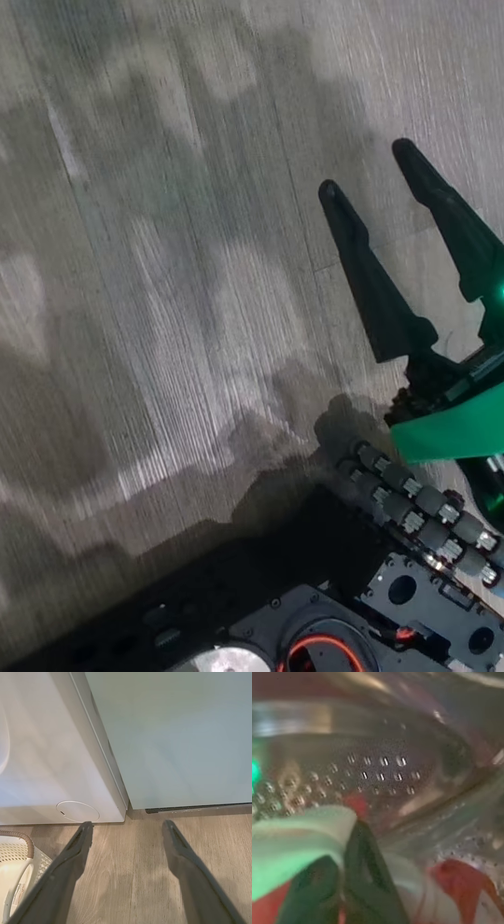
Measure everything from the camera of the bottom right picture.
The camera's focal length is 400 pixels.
Input: I'd like to know the distance between the spot at (388, 832) and the spot at (503, 697).
[A] 132.2cm
[B] 29.9cm
[C] 14.2cm
[D] 62.8cm
Output: [C]
Input: What's the distance from my viewpoint to the spot at (388, 832)?
[A] 17.5cm
[B] 34.3cm
Output: [B]
Input: distance from camera to the spot at (503, 697)?
[A] 19.6cm
[B] 13.6cm
[C] 28.4cm
Output: [C]
